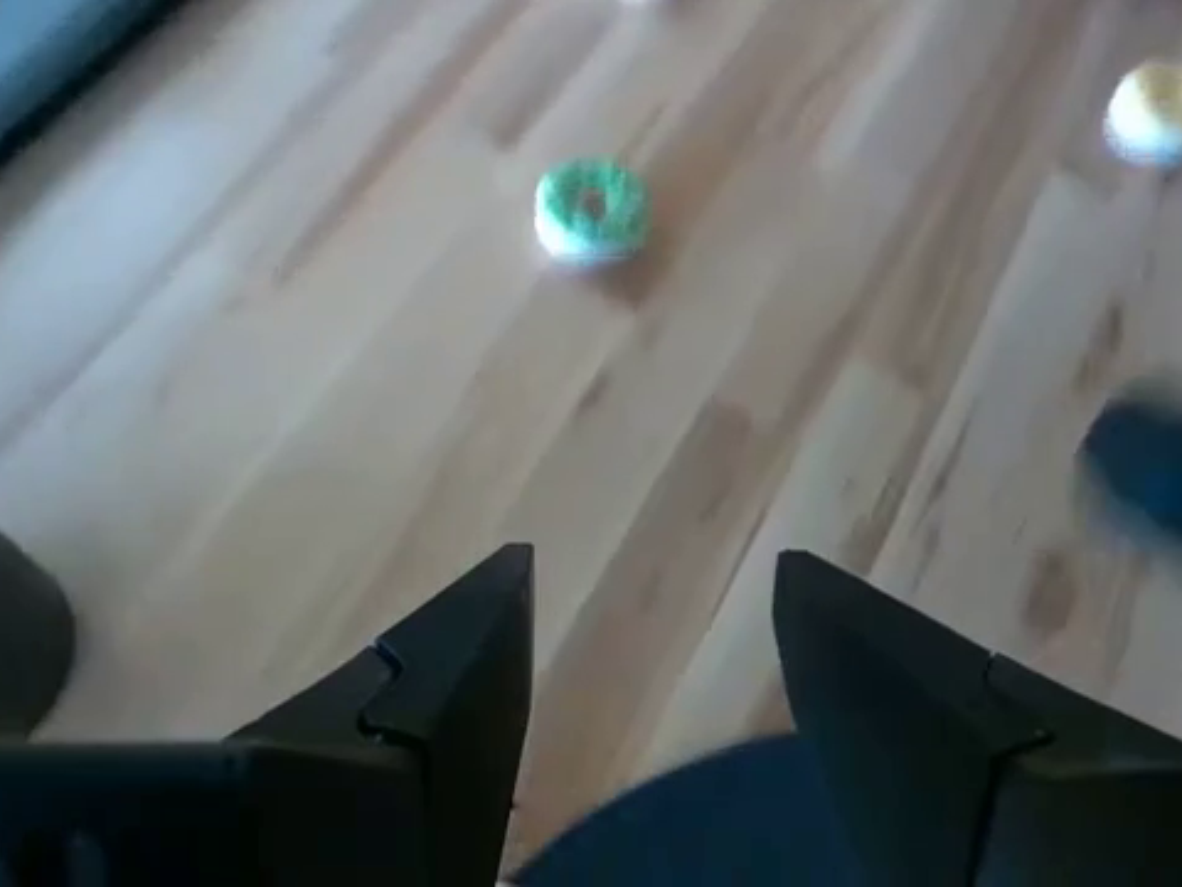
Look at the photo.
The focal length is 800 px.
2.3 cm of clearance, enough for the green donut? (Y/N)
N

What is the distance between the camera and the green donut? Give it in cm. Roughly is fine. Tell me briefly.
The green donut sits about 35 cm away.

